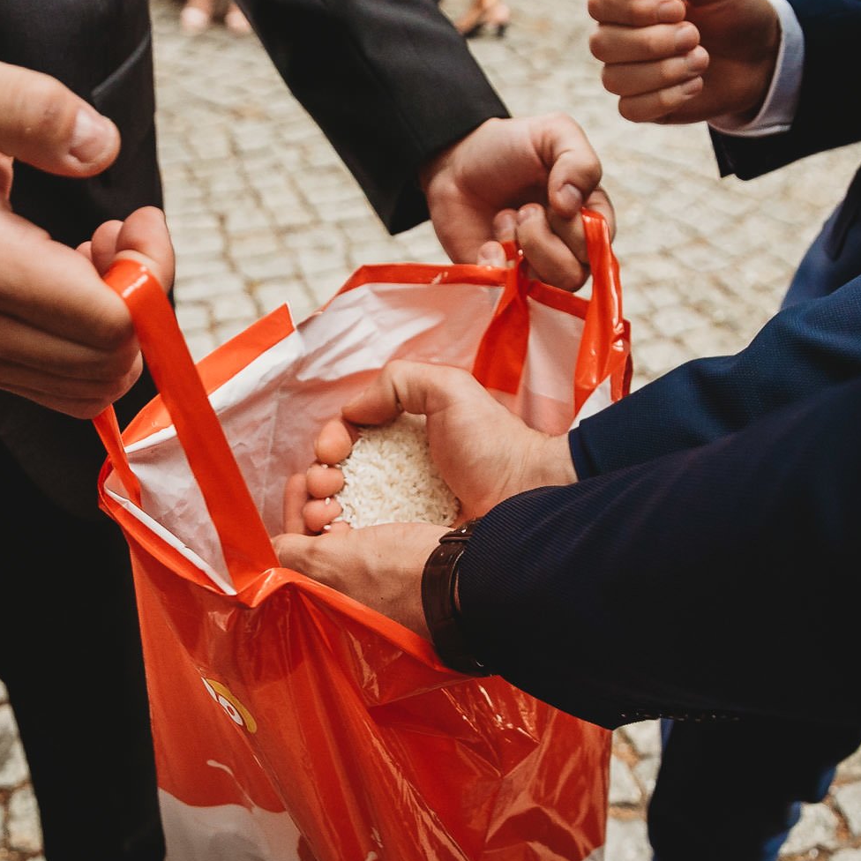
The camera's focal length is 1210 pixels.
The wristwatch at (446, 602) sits 45 centimetres from the camera.
